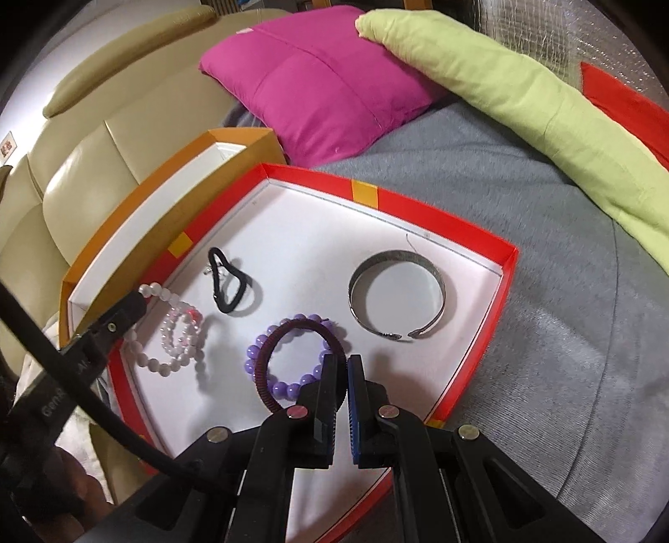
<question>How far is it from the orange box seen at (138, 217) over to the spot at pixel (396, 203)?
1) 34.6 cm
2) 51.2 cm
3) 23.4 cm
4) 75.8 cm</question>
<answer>1) 34.6 cm</answer>
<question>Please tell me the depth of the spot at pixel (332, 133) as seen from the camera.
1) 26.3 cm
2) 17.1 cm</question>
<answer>1) 26.3 cm</answer>
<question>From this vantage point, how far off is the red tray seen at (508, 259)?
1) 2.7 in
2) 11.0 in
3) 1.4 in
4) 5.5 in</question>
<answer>4) 5.5 in</answer>
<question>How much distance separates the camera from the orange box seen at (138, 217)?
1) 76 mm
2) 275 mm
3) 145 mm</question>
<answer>2) 275 mm</answer>
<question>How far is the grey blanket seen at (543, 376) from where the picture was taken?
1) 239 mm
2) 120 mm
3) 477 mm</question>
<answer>2) 120 mm</answer>
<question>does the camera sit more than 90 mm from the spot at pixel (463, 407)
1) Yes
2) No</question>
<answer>1) Yes</answer>
